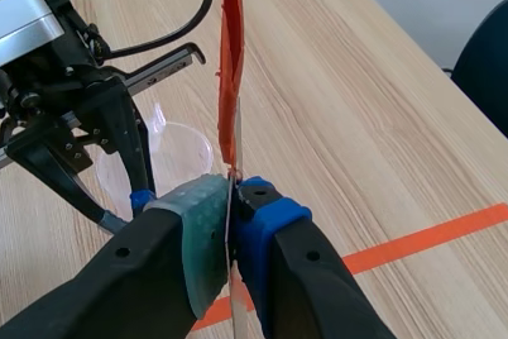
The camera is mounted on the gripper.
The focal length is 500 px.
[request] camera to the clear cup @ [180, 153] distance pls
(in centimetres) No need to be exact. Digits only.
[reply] 44
